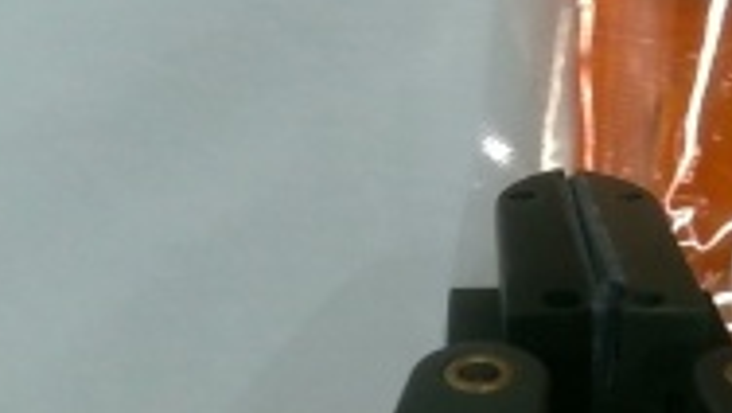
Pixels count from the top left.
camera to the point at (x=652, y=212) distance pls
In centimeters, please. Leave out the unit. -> 9.5
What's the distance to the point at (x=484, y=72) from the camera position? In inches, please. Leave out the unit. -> 5.3
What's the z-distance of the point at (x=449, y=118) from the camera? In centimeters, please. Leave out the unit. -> 13.0
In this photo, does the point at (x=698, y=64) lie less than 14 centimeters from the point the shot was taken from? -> Yes
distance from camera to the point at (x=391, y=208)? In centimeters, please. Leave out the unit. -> 12.5
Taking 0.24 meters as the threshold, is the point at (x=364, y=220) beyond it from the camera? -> No
